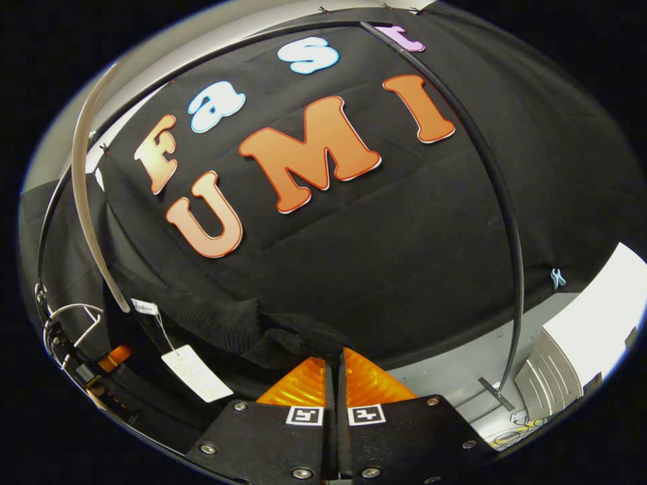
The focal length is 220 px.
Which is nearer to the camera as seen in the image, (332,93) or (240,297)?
(332,93)

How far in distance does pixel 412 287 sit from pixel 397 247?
0.209 m

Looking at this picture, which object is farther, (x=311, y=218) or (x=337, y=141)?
(x=311, y=218)

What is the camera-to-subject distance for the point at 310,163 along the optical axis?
2.080 feet

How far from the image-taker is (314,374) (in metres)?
0.100

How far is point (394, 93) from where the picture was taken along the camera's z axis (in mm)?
542

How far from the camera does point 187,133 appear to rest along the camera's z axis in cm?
61.9

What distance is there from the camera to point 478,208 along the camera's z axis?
649 mm

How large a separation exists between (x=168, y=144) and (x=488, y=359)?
76.26 inches

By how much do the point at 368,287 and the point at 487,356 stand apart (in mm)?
870

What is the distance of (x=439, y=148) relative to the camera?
1.961 ft

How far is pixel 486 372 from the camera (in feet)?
2.115

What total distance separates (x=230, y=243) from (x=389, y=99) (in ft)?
2.714

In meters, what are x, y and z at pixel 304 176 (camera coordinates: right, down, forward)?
(-0.062, -0.236, 0.650)

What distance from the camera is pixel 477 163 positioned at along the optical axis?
0.598 metres

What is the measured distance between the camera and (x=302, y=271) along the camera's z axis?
0.772m

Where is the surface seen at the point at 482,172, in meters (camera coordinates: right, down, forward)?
(0.603, -0.308, 0.607)

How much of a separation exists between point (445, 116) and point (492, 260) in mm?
691

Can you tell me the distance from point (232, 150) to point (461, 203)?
84.3cm

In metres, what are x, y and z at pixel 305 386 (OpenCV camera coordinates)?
(-0.010, 0.085, 0.088)

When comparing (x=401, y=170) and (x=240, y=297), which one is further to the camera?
(x=240, y=297)
